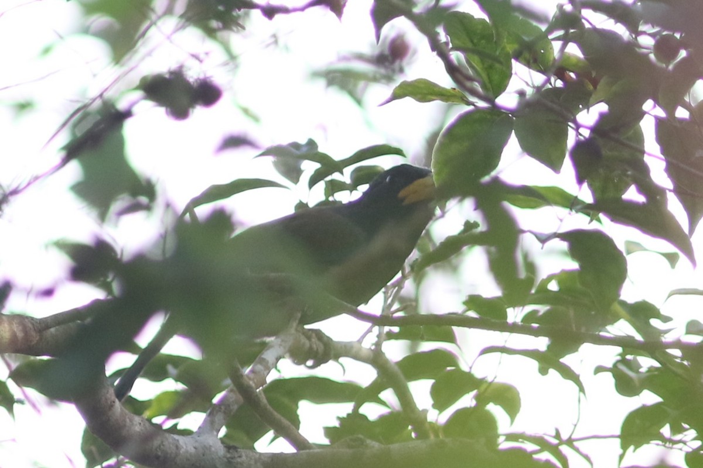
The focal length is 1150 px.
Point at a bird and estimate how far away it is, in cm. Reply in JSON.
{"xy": [295, 265], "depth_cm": 88.0}
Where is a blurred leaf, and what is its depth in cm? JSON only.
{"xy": [502, 244], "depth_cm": 88.5}
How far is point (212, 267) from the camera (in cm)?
81.5
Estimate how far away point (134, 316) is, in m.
0.799
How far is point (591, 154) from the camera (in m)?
1.232
